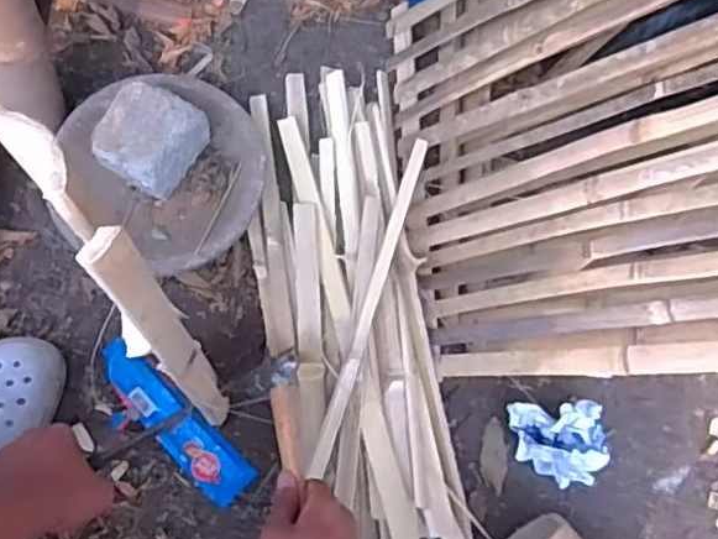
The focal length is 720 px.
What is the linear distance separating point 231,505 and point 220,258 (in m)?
0.266

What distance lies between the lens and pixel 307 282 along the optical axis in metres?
0.831

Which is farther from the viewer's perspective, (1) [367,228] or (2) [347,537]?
(1) [367,228]

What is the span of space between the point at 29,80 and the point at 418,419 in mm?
537

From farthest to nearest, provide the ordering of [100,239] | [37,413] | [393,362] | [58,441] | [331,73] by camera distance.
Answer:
1. [331,73]
2. [393,362]
3. [37,413]
4. [58,441]
5. [100,239]

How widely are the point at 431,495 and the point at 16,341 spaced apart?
1.516 feet

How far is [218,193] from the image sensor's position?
827mm

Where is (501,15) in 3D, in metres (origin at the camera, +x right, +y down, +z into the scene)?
(0.159, -0.290, 0.829)

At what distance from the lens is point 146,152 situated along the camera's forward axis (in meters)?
0.754

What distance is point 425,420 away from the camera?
0.789 m

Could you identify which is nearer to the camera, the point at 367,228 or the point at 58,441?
the point at 58,441

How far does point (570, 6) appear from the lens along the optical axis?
747mm

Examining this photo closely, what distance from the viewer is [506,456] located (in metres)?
0.820

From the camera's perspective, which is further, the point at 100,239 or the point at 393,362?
the point at 393,362

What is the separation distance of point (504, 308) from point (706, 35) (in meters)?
0.310

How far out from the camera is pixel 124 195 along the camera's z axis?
32.08 inches

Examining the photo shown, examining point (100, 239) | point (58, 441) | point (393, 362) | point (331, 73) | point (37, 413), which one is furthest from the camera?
point (331, 73)

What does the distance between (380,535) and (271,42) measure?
23.82 inches

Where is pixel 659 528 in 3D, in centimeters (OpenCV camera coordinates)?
(30.0, 26.0, 82.6)

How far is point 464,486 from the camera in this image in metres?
0.807

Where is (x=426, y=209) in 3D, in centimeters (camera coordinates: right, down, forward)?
(7.6, -7.2, 86.0)

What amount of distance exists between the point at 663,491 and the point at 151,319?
25.19 inches

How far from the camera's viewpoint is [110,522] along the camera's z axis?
743mm
